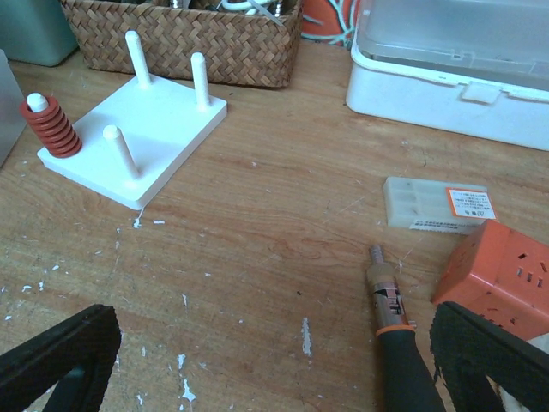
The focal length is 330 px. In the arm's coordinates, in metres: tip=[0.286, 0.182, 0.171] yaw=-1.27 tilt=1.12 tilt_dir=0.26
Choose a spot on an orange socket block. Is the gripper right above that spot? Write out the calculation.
Orange socket block: at (496, 276)
Spot straight below the gripper: (260, 398)
Gap right in the image ≈ 0.153 m
Gap up in the image ≈ 0.064 m
Image right, in the arm's axes = (cos(yaw), sin(yaw)) = (cos(-1.27), sin(-1.27)) = (0.296, -0.955)
Image up, in the arm's axes = (-sin(yaw), cos(yaw)) = (0.955, 0.296)
Move = gap right × image right + gap up × image up = 0.153 × (0.296, -0.955) + 0.064 × (0.955, 0.296) = (0.106, -0.127) m
New position = tip + move = (0.286, 0.182) + (0.106, -0.127) = (0.392, 0.055) m
Distance to move = √(0.106² + (-0.127)²) = 0.165 m
Lined up (within 0.02 m)? 0.165 ≥ 0.02, so no
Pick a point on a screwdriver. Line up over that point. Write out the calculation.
Screwdriver: at (408, 385)
Spot straight below the gripper: (260, 398)
Gap right in the image ≈ 0.091 m
Gap up in the image ≈ 0.004 m
Image right, in the arm's axes = (cos(yaw), sin(yaw)) = (cos(-1.27), sin(-1.27)) = (0.296, -0.955)
Image up, in the arm's axes = (-sin(yaw), cos(yaw)) = (0.955, 0.296)
Move = gap right × image right + gap up × image up = 0.091 × (0.296, -0.955) + 0.004 × (0.955, 0.296) = (0.031, -0.086) m
New position = tip + move = (0.286, 0.182) + (0.031, -0.086) = (0.317, 0.096) m
Distance to move = √(0.031² + (-0.086)²) = 0.091 m
Lined up already (within 0.02 m)? 0.091 ≥ 0.02, so no
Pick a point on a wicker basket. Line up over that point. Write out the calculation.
Wicker basket: at (249, 51)
Spot straight below the gripper: (260, 398)
Gap right in the image ≈ -0.023 m
Gap up in the image ≈ 0.323 m
Image right, in the arm's axes = (cos(yaw), sin(yaw)) = (cos(-1.27), sin(-1.27)) = (0.296, -0.955)
Image up, in the arm's axes = (-sin(yaw), cos(yaw)) = (0.955, 0.296)
Move = gap right × image right + gap up × image up = -0.023 × (0.296, -0.955) + 0.323 × (0.955, 0.296) = (0.302, 0.118) m
New position = tip + move = (0.286, 0.182) + (0.302, 0.118) = (0.588, 0.300) m
Distance to move = √(0.302² + 0.118²) = 0.324 m
Lined up already (within 0.02 m)? 0.324 ≥ 0.02, so no
